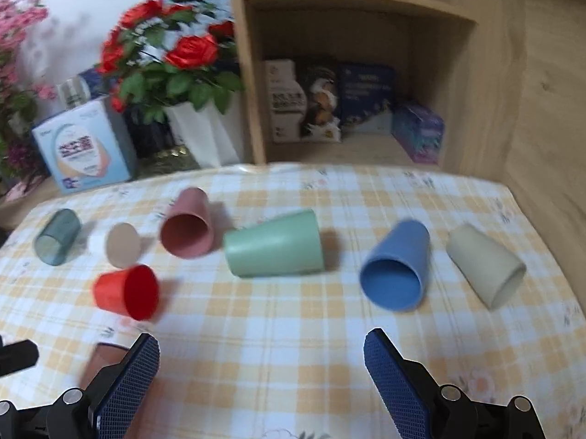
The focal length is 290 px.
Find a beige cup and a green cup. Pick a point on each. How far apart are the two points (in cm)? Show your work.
Beige cup: at (494, 271), depth ≈ 23.1 cm
Green cup: at (285, 244), depth ≈ 29.8 cm
Gap across the image ≈ 23.1 cm
Depth gap = 29.8 − 23.1 = 6.7 cm
Total distance = √(gap across the image² + depth gap²) = √(23.1² + 6.7²) = 24.1 cm
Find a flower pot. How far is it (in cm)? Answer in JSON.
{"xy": [216, 138], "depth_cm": 49.1}
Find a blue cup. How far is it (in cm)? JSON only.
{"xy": [395, 275], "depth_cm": 30.3}
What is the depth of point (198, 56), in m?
0.320
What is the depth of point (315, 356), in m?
0.259
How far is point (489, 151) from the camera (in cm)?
40.2
